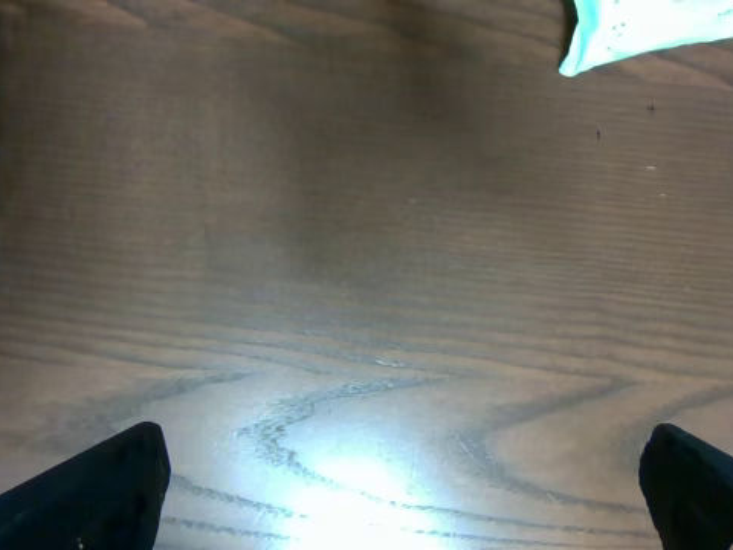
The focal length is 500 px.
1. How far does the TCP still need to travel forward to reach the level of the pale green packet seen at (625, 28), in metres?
Along where the gripper points, the separation between its tips and the pale green packet seen at (625, 28) is 0.254 m.
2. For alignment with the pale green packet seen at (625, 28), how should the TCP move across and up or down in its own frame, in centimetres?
To center the pale green packet seen at (625, 28) on the tool axis, the gripper moves 13.1 cm right and 7.6 cm up.
